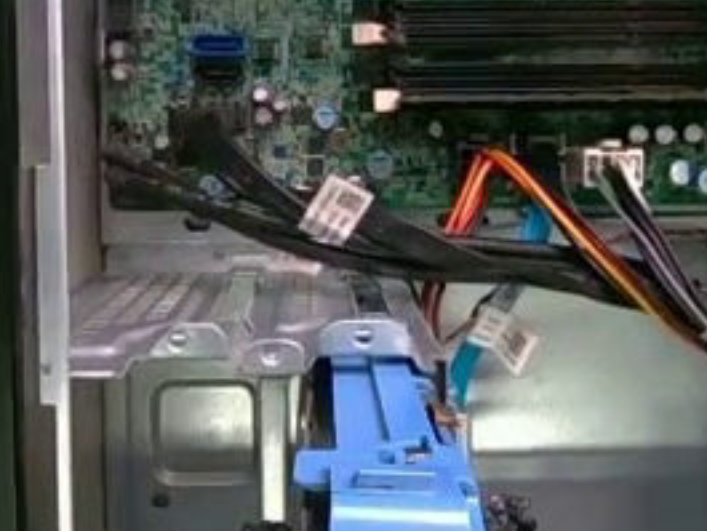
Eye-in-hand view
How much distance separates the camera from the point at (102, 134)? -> 33.3 cm
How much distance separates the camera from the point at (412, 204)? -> 34.1 cm
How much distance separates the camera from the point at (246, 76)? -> 33.6 cm
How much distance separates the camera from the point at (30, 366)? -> 19.4 cm
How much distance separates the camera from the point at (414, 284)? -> 30.0 cm
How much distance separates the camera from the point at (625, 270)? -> 29.5 cm
